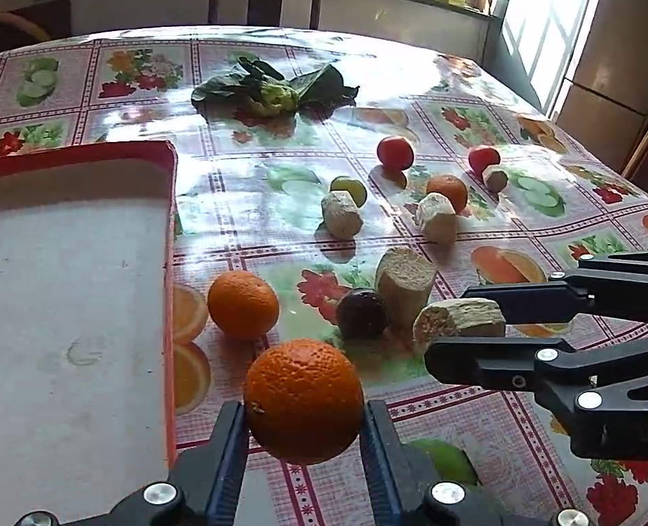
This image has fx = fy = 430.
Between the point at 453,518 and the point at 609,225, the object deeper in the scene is the point at 609,225.
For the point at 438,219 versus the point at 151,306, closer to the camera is the point at 151,306.
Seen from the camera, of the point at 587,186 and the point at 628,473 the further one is the point at 587,186.
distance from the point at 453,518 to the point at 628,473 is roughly 7.8 in
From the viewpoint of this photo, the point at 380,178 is 14.2 in away.
